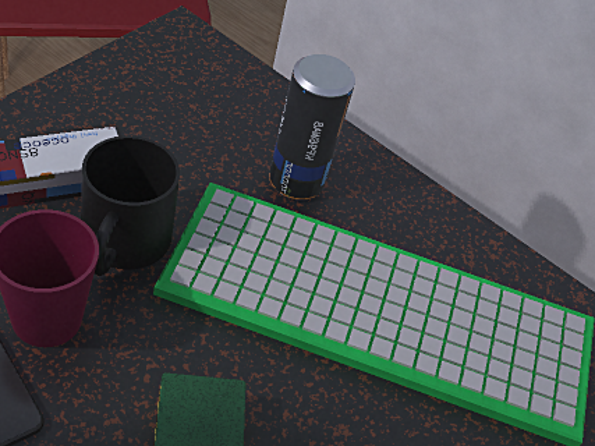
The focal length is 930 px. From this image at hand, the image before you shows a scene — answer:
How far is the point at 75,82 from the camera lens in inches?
35.65

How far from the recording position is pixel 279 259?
2.581ft

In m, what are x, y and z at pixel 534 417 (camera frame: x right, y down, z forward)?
(0.185, 0.152, 0.729)

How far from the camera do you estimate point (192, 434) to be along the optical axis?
0.647 metres

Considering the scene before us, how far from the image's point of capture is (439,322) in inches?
30.33

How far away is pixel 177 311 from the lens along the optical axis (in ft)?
2.460

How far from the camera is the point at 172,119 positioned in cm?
89.7

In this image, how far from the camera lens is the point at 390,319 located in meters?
0.764

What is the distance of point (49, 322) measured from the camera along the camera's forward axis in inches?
26.50

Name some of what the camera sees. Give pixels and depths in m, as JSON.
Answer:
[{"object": "mug", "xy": [130, 181], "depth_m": 0.795}, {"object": "keyboard", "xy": [385, 312], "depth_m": 0.766}, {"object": "cup", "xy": [45, 264], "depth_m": 0.715}, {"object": "sponge", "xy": [197, 445], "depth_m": 0.642}]
